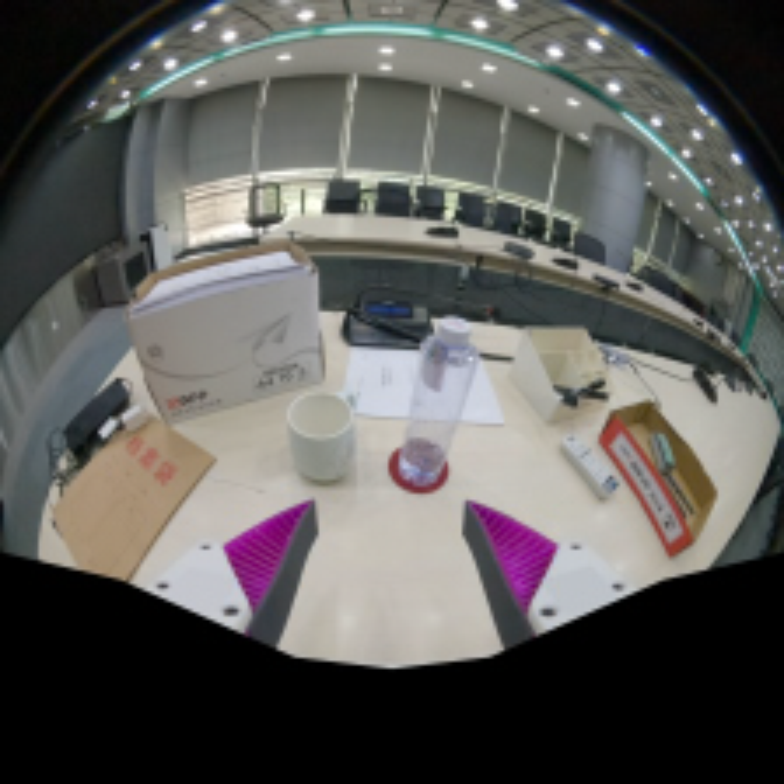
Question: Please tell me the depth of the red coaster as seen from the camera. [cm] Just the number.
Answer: 42.4

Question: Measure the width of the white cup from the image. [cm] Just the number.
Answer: 8.1

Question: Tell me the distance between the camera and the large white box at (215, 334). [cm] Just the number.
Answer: 39.4

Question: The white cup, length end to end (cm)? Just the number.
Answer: 11.7

